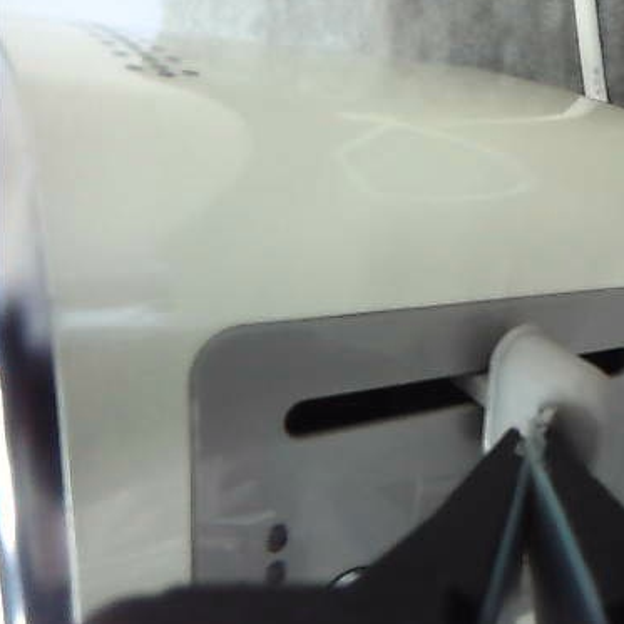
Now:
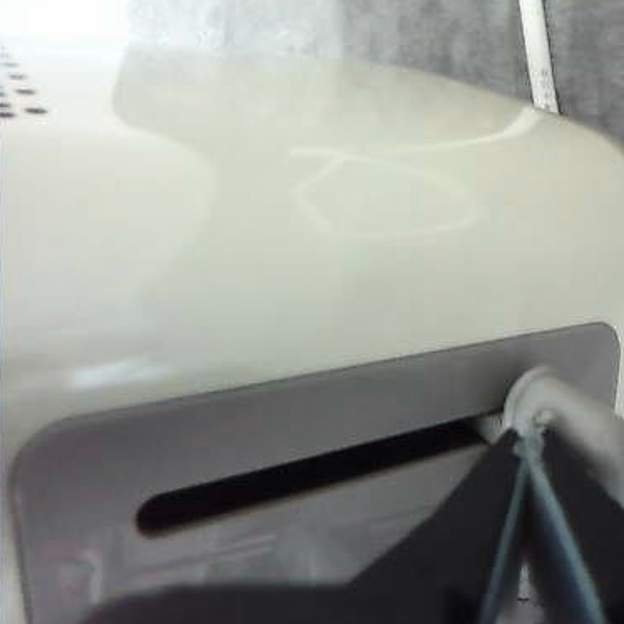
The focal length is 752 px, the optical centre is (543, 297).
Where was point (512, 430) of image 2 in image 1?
on the gripper
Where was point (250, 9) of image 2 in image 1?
[295, 18]
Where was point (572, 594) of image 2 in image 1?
on the gripper
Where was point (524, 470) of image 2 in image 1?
on the gripper
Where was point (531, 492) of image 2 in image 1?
on the gripper
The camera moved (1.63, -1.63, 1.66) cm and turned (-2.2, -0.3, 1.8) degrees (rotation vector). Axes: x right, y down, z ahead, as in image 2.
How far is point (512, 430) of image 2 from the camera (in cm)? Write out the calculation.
Same point in image 1: it moves with the camera, so can't triangulate
Depth ≈ 12.6 cm
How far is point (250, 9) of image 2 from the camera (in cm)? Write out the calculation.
Same point in image 1: (295, 18)
Lens distortion: small
Corrected for the turn = (295, 18) rotated by (2.2, 0.3, -1.8) degrees = (286, -7)
Parallax in x = 286 - 250 = 36 px
Pixels from centre = 286 - 543 = -257 px
Depth = (focal length × move right - pixels from centre × move ahead) / parallax = (752 × 1.63 - (-257) × 1.66) / 36 = (1225.76 - (-426.62)) / 36 = 1652.38 / 36 = 45.9 cm
